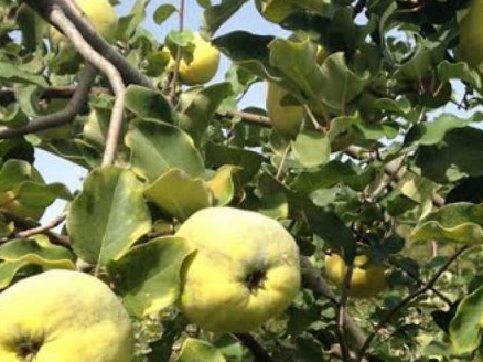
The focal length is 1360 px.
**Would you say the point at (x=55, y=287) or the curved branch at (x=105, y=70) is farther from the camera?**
the curved branch at (x=105, y=70)

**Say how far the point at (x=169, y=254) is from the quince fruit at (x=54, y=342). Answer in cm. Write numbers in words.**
eight centimetres

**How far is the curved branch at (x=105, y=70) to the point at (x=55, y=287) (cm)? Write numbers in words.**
eighteen centimetres

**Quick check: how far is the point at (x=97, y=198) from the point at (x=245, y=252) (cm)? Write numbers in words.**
nine centimetres

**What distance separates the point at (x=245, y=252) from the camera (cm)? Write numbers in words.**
seventy-seven centimetres

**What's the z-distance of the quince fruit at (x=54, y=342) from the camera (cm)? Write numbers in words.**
seventy-two centimetres

